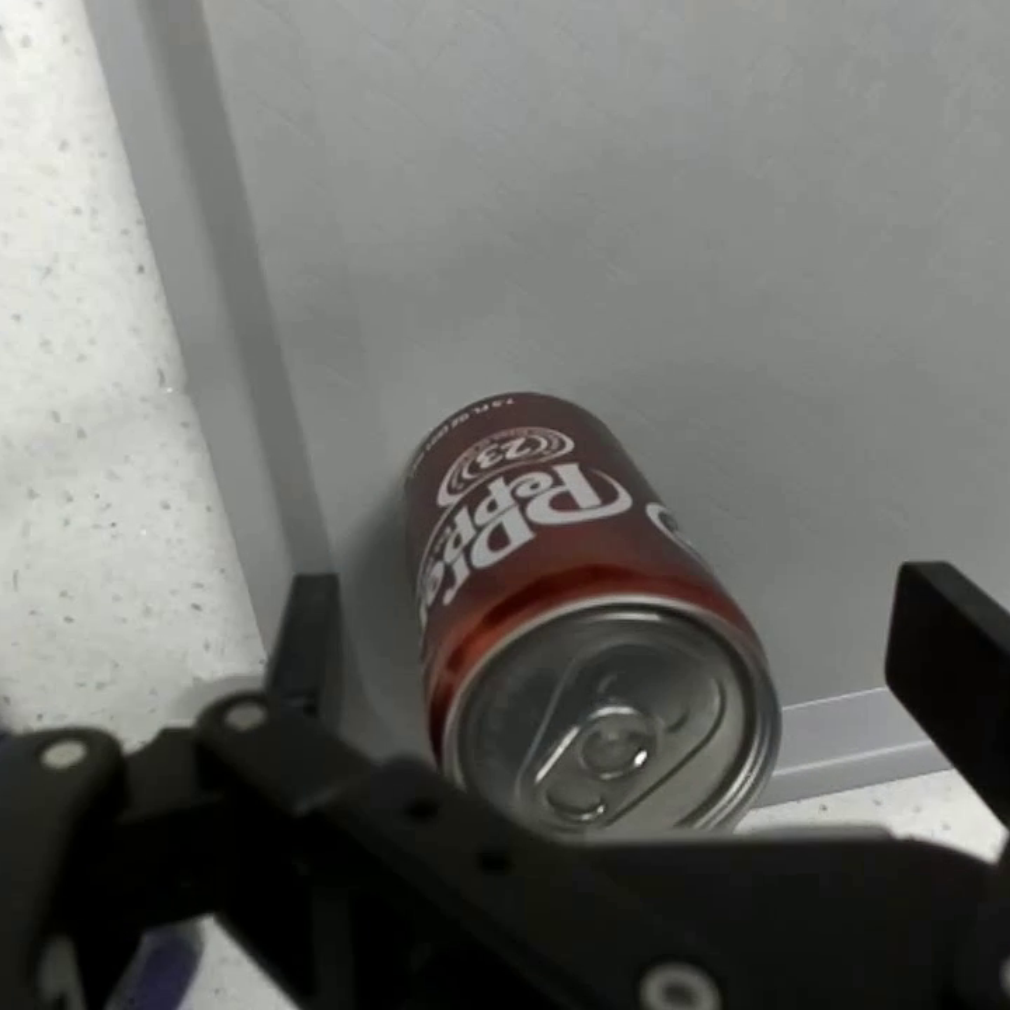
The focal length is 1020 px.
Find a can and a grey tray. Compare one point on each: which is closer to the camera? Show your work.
Can: at (605, 717), depth ≈ 15.8 cm
Grey tray: at (880, 240), depth ≈ 24.1 cm
Depths: 15.8 < 24.1
Answer: can
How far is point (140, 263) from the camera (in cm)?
23.3
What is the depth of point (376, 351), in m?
0.24
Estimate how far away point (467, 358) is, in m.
0.24
